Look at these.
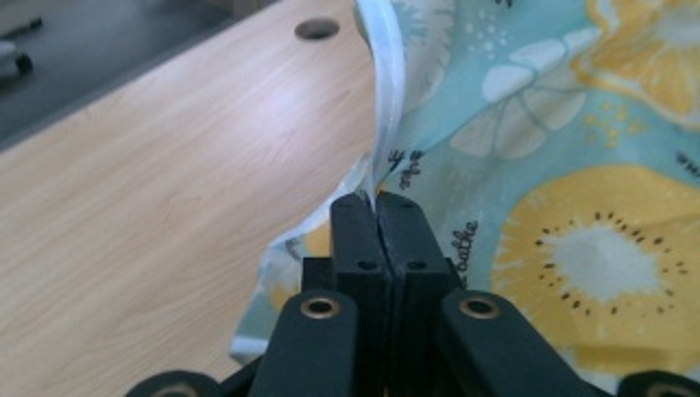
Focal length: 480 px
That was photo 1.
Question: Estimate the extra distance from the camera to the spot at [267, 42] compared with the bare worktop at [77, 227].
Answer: 16.1 cm

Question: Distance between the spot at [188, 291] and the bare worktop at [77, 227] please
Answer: 11.3 cm

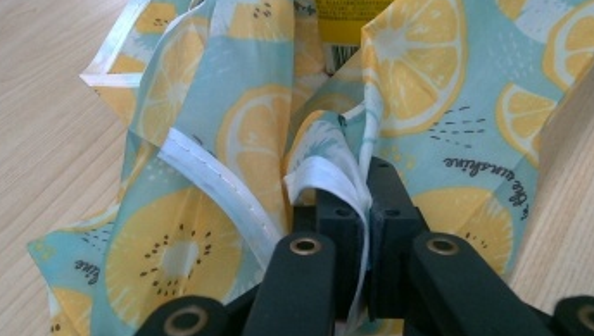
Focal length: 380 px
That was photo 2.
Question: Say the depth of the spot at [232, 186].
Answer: 8.8 cm

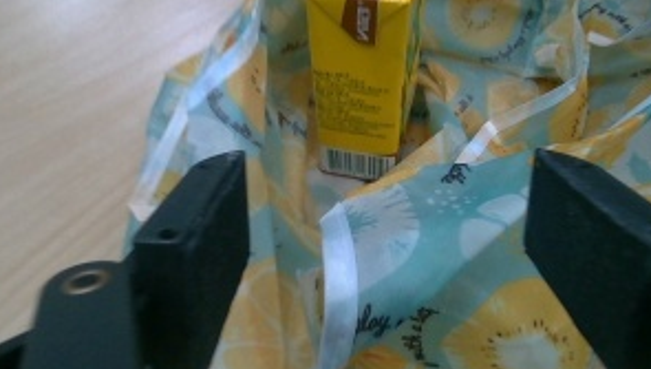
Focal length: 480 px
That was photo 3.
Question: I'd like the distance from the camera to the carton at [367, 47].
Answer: 18.7 cm

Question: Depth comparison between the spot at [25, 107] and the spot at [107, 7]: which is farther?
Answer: the spot at [107, 7]

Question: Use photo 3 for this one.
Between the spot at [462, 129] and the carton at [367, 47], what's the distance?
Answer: 8.8 cm

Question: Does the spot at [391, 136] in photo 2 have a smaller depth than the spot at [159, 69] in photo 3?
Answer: yep

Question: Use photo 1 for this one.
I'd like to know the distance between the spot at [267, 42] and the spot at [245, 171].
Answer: 19.4 cm

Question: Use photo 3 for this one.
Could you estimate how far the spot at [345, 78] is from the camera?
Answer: 20.2 cm

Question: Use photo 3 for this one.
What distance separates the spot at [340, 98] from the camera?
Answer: 21.0 cm

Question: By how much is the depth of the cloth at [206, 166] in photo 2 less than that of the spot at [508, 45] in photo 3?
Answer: 18.8 cm

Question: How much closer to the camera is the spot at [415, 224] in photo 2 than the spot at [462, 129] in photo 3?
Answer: 17.3 cm

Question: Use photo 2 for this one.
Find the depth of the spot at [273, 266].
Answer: 6.8 cm

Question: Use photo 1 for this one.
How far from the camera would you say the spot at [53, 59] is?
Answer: 159.4 cm

